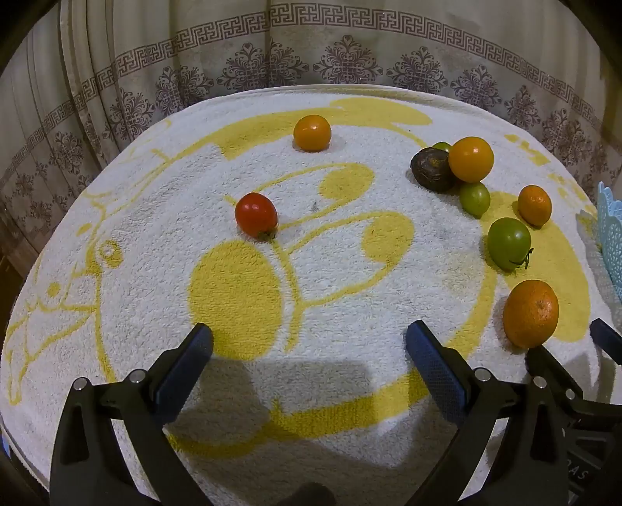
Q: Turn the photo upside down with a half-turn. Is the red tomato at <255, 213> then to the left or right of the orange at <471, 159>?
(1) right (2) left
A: 1
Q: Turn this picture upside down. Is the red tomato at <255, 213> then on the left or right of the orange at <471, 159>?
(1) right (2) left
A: 1
